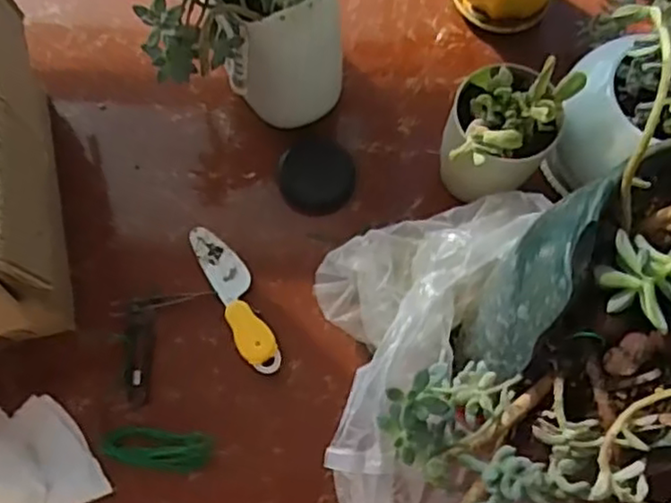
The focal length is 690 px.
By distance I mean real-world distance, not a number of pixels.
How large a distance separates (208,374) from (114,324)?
0.084 metres

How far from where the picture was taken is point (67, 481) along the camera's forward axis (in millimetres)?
487

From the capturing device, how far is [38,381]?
20.14 inches

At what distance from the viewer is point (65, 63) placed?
1.949 ft

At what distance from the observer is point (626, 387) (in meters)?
0.319

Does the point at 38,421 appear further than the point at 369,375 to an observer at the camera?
Yes

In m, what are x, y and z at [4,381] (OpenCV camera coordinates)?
(-0.251, 0.099, 0.512)

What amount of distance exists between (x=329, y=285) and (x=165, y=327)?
135mm

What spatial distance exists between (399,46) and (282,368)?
0.307m

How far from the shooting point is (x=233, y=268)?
54.6cm

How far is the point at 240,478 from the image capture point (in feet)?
1.649

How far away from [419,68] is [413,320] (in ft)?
0.980

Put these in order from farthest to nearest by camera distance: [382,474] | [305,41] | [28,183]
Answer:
[305,41]
[28,183]
[382,474]

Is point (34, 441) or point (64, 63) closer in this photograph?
point (34, 441)

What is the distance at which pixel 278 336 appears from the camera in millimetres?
529

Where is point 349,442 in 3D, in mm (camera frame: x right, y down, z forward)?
(8, 105, 377)

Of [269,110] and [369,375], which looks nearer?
[369,375]

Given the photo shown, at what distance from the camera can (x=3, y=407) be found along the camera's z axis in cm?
50.3

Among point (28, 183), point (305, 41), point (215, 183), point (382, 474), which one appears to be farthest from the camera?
point (215, 183)

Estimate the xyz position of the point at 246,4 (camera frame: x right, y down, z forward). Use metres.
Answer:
(-0.062, -0.171, 0.475)

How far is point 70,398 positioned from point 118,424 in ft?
0.136

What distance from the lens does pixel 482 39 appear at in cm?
62.5

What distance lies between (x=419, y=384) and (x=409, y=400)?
13mm
